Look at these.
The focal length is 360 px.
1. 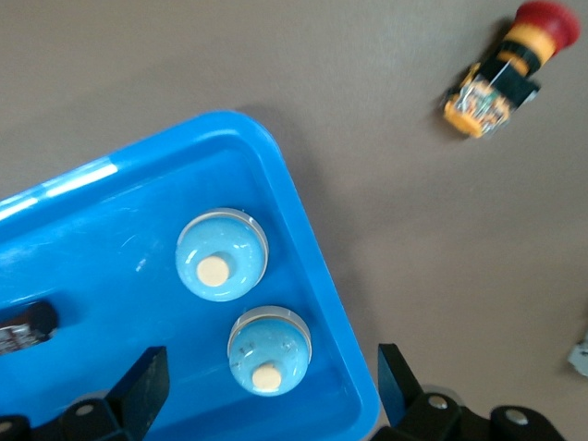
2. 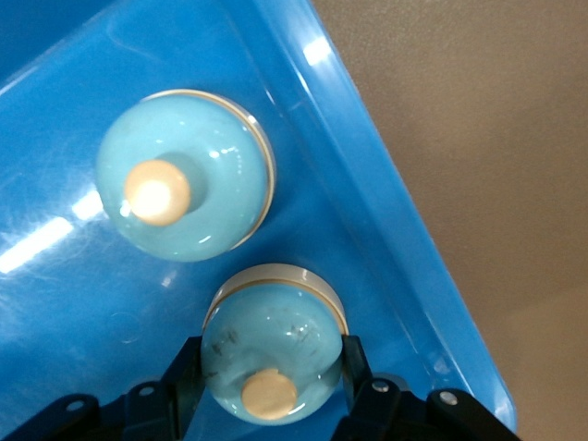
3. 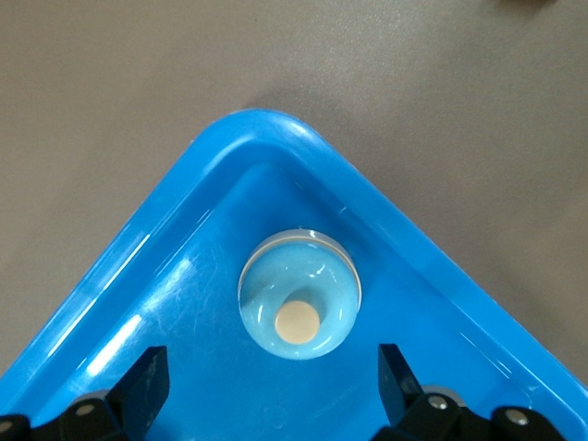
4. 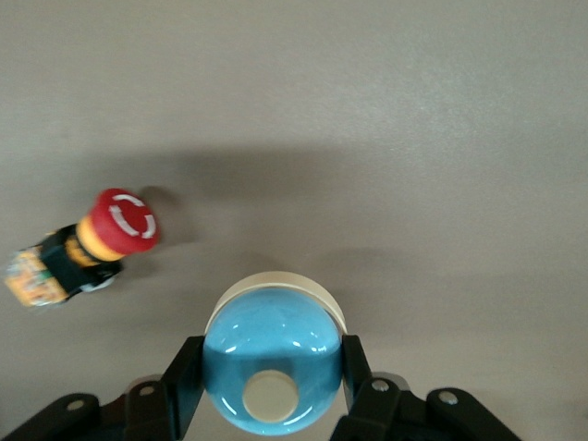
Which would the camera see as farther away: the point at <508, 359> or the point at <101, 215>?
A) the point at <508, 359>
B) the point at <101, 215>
A) the point at <508, 359>
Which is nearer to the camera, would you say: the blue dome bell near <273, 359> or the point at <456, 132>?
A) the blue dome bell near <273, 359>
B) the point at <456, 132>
A) the blue dome bell near <273, 359>
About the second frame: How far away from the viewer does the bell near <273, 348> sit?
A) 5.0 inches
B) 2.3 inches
A) 5.0 inches
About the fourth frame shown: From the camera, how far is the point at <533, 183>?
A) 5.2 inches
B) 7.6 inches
B) 7.6 inches
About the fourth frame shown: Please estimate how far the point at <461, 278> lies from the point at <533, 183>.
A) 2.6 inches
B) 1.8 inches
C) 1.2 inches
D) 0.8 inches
A) 2.6 inches
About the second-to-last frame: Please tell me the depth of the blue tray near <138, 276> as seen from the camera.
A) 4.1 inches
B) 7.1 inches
B) 7.1 inches
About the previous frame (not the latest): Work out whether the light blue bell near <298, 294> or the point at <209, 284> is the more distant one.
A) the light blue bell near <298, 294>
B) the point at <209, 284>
B) the point at <209, 284>
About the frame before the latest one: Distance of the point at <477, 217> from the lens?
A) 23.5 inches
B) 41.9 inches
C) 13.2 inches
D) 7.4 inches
D) 7.4 inches
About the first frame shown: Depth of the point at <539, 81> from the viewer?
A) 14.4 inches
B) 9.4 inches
B) 9.4 inches
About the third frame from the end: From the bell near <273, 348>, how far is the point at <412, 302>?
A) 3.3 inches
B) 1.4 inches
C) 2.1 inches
C) 2.1 inches
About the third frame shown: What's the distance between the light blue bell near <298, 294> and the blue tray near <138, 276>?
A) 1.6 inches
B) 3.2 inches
B) 3.2 inches
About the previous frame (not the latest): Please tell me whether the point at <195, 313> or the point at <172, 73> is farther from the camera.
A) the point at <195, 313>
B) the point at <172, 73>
A) the point at <195, 313>
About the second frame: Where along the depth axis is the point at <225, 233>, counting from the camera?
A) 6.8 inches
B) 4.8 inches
B) 4.8 inches
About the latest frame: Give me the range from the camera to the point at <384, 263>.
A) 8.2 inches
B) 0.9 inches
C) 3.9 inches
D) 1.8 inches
A) 8.2 inches
